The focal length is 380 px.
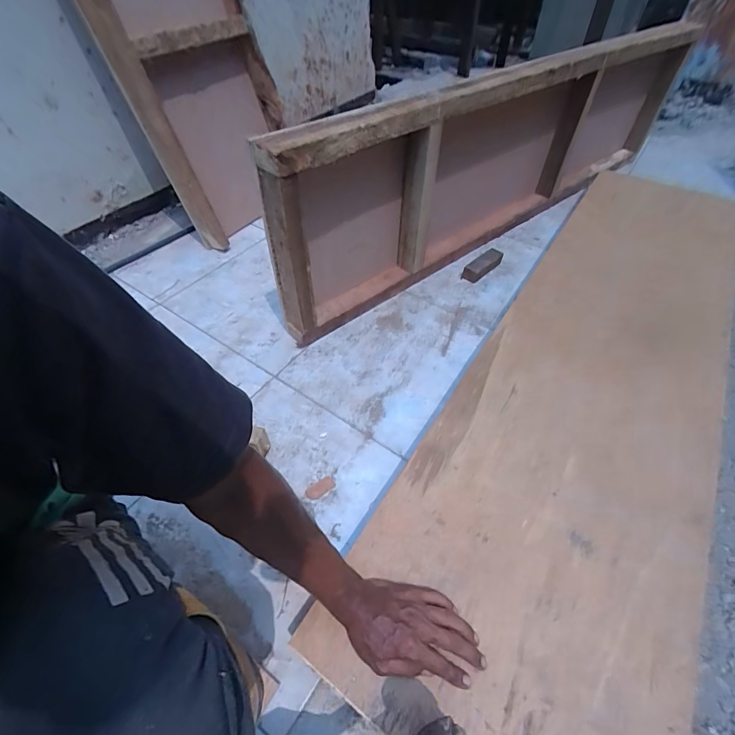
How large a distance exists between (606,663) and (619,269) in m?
0.759

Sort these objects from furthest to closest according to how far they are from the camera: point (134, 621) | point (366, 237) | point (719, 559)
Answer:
point (366, 237) > point (719, 559) > point (134, 621)

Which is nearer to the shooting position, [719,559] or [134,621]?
[134,621]

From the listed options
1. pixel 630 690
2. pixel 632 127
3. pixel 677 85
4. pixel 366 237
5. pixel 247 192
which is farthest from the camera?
pixel 677 85

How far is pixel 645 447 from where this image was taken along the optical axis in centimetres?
60.1

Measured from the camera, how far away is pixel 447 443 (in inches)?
24.18

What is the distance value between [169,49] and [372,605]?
126.1 centimetres

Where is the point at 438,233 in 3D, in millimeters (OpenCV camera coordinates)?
(188, -355, 999)

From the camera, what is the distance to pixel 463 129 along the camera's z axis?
2.582 ft

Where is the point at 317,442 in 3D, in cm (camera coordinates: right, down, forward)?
(-9.3, 14.0, 70.3)

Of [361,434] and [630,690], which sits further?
[361,434]

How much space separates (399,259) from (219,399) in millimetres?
762

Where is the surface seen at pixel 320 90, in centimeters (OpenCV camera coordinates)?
(-22.1, -129.3, 176.6)

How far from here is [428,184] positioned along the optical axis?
846 mm

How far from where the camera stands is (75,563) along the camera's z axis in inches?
11.55

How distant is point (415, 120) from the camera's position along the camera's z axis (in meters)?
0.669

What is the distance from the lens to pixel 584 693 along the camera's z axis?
0.421 metres

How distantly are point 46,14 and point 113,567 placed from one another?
126.7 centimetres

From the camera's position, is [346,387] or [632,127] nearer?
[346,387]

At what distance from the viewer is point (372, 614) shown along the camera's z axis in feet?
1.425

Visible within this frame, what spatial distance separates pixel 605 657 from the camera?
0.440m

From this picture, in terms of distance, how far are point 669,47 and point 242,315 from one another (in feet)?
4.963

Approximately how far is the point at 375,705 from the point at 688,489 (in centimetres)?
52.0
